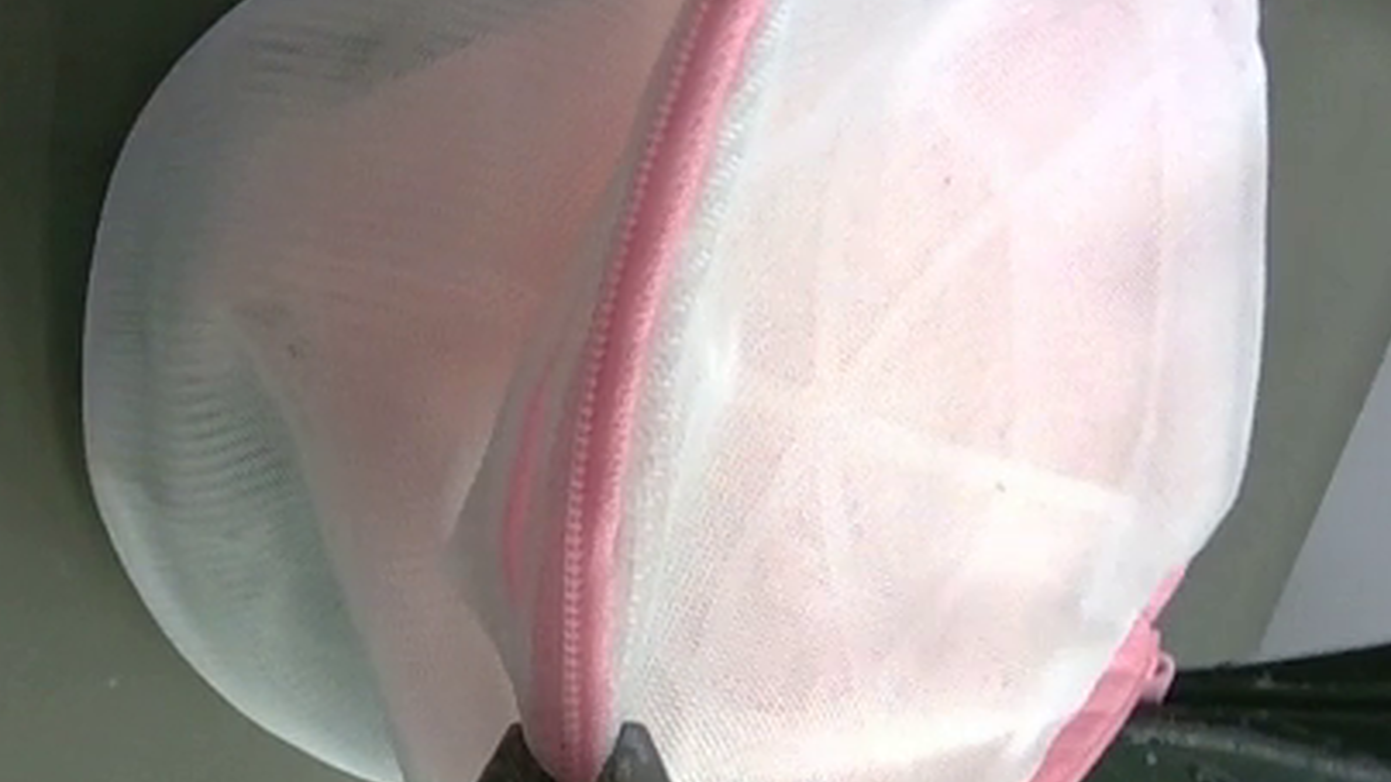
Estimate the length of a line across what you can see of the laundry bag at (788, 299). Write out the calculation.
Actual size: about 18.5 cm
Endpoints: (164, 84), (1241, 455)
Size in pixels = sqrt((1241 - 164)^2 + (455 - 84)^2) = 1139 px
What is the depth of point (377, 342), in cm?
16.1
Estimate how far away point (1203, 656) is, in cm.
70.1
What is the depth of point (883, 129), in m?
0.166
